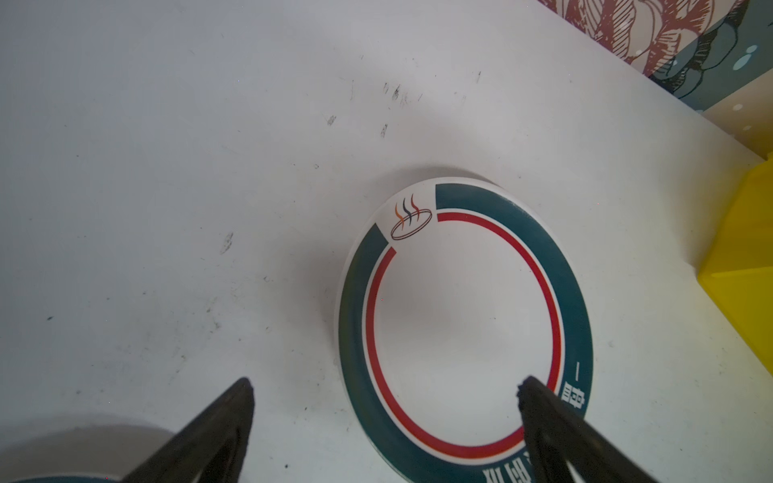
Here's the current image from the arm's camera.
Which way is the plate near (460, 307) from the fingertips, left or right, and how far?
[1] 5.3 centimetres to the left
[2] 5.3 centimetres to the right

[2]

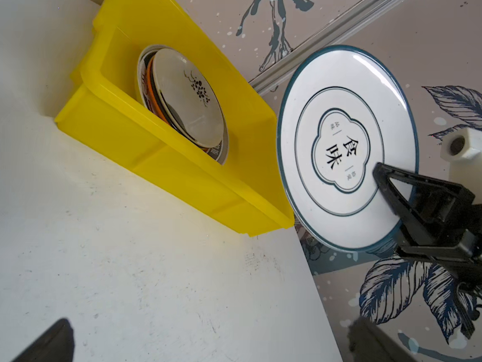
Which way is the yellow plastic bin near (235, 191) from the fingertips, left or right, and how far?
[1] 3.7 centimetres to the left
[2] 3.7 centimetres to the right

[2]

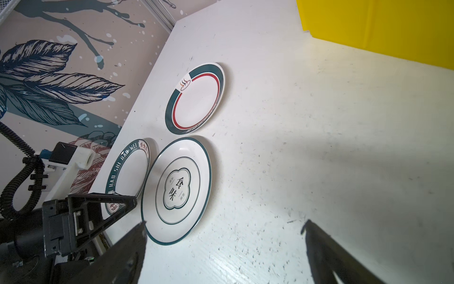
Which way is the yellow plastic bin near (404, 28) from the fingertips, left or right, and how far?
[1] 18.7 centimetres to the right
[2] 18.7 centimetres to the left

[1]

